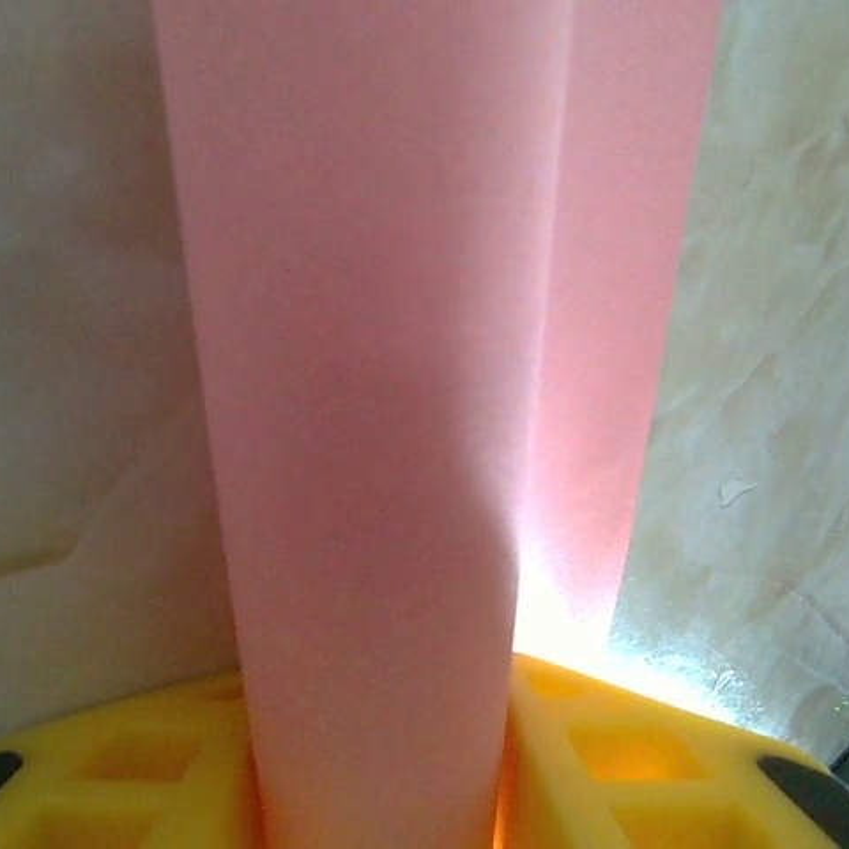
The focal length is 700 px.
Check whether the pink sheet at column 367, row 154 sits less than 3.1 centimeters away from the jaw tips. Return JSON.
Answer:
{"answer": false}
